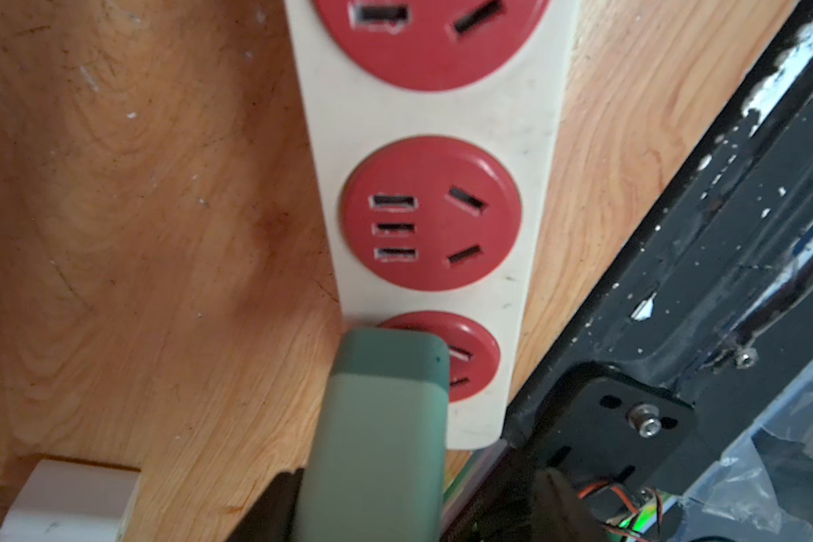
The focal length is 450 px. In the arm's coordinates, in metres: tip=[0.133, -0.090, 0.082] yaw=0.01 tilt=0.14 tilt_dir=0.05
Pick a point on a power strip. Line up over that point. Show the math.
Power strip: pixel (501, 113)
Spot straight below the gripper: (412, 493)
Offset right in the picture ≈ 0.016 m
Offset up in the picture ≈ 0.072 m
Picture right, in the arm's axes = (cos(yaw), sin(yaw)) = (cos(0.01), sin(0.01)) = (1.000, 0.010)
Picture up, in the arm's axes = (-sin(yaw), cos(yaw)) = (-0.010, 1.000)
Move = offset right × picture right + offset up × picture up = 0.016 × (1.000, 0.010) + 0.072 × (-0.010, 1.000) = (0.015, 0.072) m
New position = tip + move = (0.133, -0.090) + (0.015, 0.072) = (0.148, -0.018) m
Length of the move = √(0.015² + 0.072²) = 0.074 m
Lined up before the move (within 0.02 m)? 0.074 ≥ 0.02, so no
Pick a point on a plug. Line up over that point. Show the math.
Plug: pixel (61, 527)
Spot straight below the gripper: (412, 493)
Offset right in the picture ≈ -0.115 m
Offset up in the picture ≈ -0.062 m
Picture right, in the arm's axes = (cos(yaw), sin(yaw)) = (cos(0.01), sin(0.01)) = (1.000, 0.010)
Picture up, in the arm's axes = (-sin(yaw), cos(yaw)) = (-0.010, 1.000)
Move = offset right × picture right + offset up × picture up = -0.115 × (1.000, 0.010) + (-0.062) × (-0.010, 1.000) = (-0.114, -0.063) m
New position = tip + move = (0.133, -0.090) + (-0.114, -0.063) = (0.019, -0.153) m
Length of the move = √((-0.114)² + (-0.063)²) = 0.130 m
Lined up before the move (within 0.02 m)? 0.130 ≥ 0.02, so no
